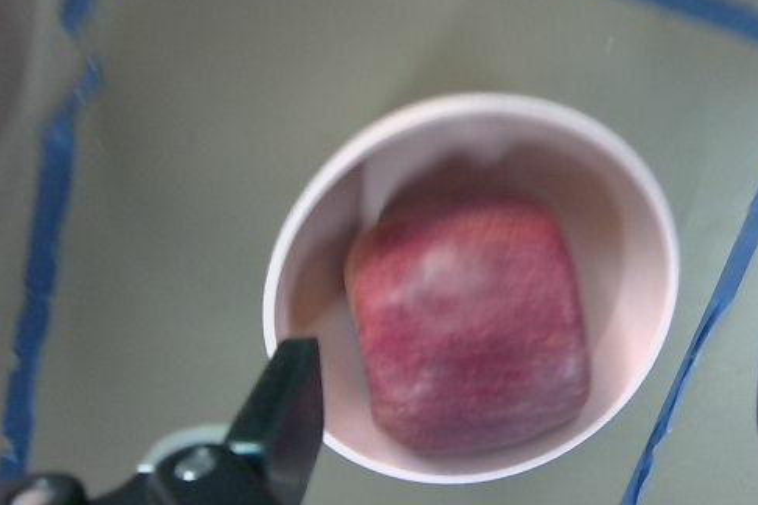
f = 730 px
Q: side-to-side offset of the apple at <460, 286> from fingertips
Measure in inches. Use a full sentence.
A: To line the gripper up with the apple at <460, 286>, it needs to move 0.7 in to the left.
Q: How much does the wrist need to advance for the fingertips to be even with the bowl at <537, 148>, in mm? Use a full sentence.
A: Looking down the gripper's axis, the fingertips are behind the bowl at <537, 148> by 86 mm.
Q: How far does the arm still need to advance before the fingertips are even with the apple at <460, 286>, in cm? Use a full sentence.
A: The gripper's remaining advance to be level with the apple at <460, 286> is 3.5 cm.
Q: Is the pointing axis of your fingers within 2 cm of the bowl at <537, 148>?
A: No
